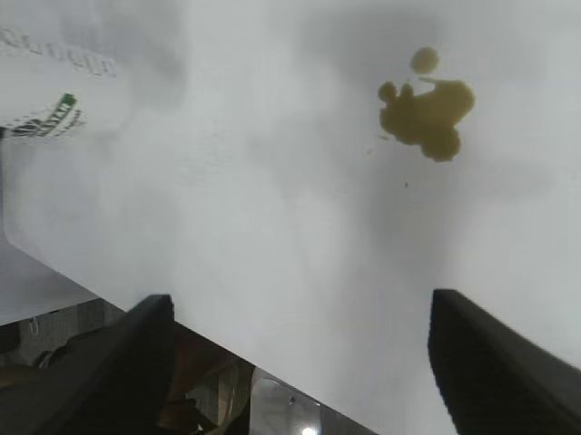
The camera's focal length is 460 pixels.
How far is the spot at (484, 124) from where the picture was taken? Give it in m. 0.298 m
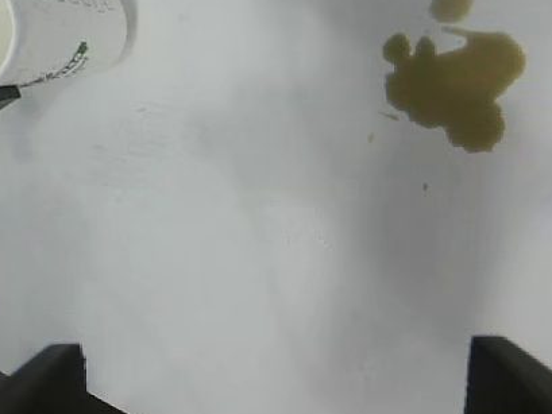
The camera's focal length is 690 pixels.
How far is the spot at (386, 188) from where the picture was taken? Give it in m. 0.344 m
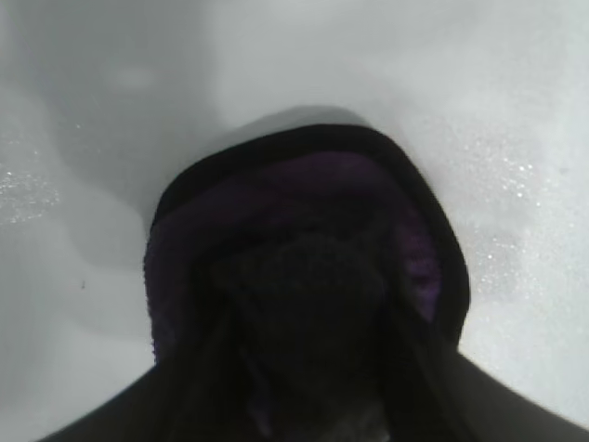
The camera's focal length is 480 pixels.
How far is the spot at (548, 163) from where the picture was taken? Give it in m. 0.124 m
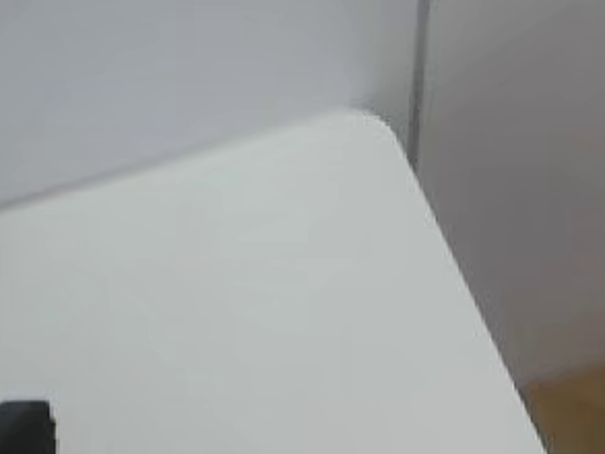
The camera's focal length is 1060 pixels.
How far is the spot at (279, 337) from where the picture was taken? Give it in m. 0.567 m
